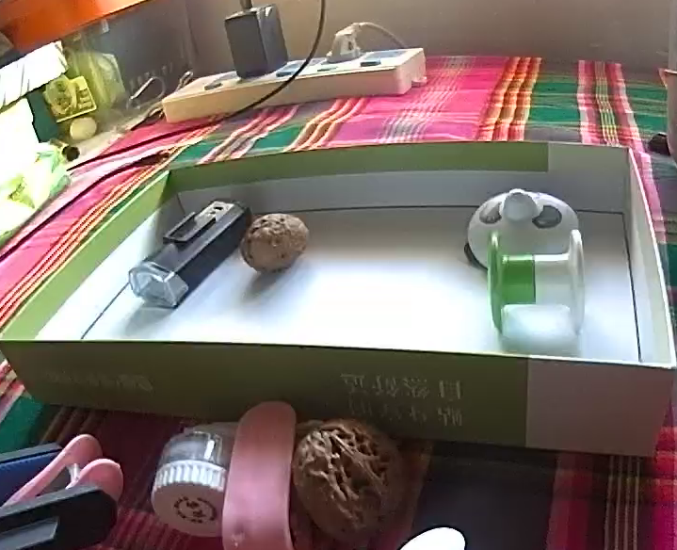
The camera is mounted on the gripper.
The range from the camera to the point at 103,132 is 0.648 meters.
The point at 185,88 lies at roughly 0.580 meters from the camera.
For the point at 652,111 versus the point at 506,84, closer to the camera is the point at 652,111.
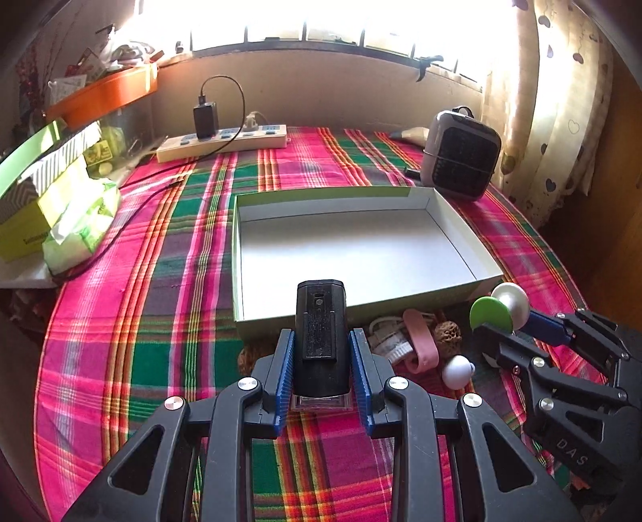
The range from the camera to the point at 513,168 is 0.398 meters.
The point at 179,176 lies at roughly 0.324 meters from the camera.
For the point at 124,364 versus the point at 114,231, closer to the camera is the point at 124,364.
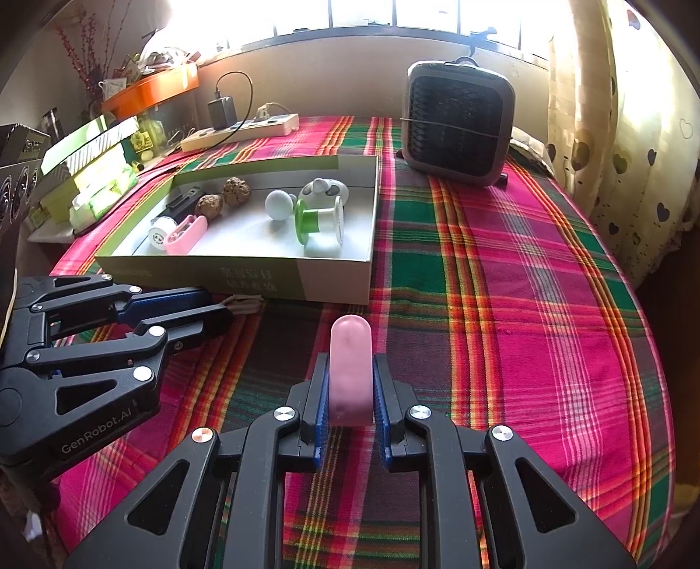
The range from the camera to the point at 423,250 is 0.190 meters.
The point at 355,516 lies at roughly 0.087 meters from the camera.
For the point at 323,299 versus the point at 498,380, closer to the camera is the point at 498,380.
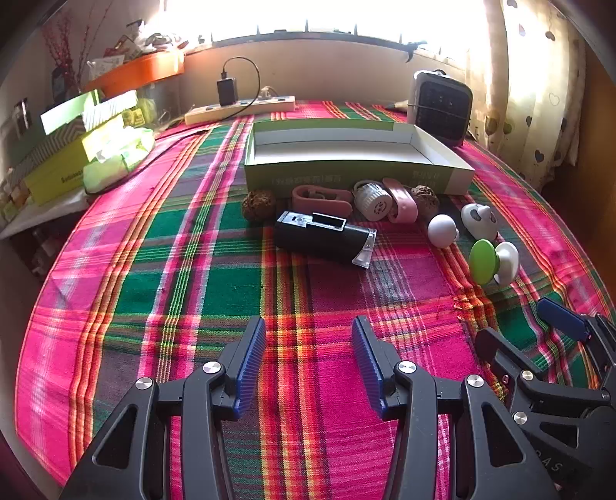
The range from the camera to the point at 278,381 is 0.107 meters.
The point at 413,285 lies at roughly 0.145 meters from the camera.
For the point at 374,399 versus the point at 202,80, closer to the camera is the point at 374,399.
